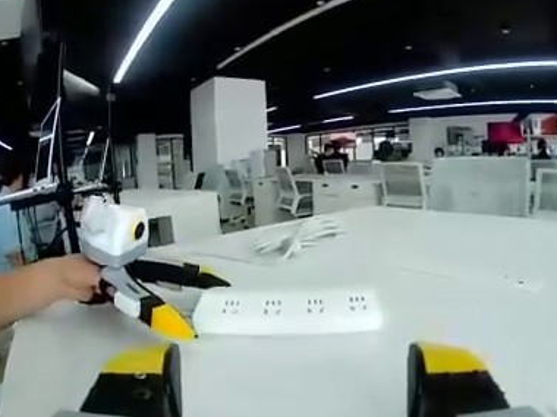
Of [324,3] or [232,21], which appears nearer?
[324,3]

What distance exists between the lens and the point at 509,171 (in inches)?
38.84

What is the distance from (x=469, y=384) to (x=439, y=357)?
0.060 ft

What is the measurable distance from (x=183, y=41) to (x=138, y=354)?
448.6 cm

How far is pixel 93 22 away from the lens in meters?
2.658

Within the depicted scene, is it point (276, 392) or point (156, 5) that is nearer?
point (276, 392)

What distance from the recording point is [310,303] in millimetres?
324

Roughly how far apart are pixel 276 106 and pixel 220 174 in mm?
1821

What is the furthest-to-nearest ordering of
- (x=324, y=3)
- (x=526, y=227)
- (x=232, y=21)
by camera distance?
(x=232, y=21)
(x=324, y=3)
(x=526, y=227)

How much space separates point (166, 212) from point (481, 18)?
4.120 meters

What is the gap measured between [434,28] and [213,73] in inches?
143.36

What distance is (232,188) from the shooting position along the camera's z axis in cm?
479.1

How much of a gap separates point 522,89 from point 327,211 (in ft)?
14.715

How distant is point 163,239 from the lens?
7.587ft

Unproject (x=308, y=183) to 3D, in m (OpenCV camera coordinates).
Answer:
(0.346, -0.289, 3.557)

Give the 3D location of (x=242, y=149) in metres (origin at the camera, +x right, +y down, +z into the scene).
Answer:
(-0.603, -0.980, 5.088)

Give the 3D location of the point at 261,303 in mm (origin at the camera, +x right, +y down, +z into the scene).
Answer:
(-19, 105, 332)

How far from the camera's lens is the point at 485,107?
438.5 centimetres

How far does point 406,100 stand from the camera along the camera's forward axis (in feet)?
15.848

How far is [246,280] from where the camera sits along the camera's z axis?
48.3 cm

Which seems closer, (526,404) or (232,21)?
(526,404)

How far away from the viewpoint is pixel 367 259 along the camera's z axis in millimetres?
539

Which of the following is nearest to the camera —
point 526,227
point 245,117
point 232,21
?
point 526,227
